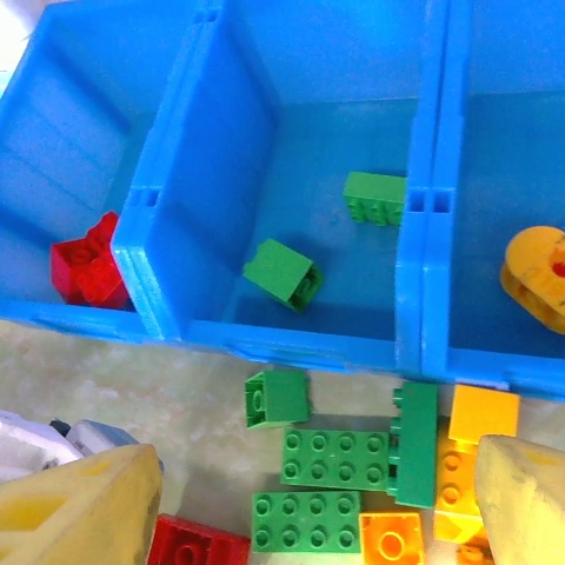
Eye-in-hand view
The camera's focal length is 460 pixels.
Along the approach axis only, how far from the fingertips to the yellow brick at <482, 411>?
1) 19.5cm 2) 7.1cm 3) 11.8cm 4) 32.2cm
3)
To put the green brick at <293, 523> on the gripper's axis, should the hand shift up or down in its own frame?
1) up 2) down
2)
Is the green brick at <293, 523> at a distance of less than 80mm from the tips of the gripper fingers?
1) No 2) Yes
1)
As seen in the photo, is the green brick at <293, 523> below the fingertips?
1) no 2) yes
2)
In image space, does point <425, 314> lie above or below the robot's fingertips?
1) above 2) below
1)
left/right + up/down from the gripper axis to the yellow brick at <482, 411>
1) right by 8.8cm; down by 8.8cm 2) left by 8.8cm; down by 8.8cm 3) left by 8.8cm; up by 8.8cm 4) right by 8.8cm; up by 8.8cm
1)
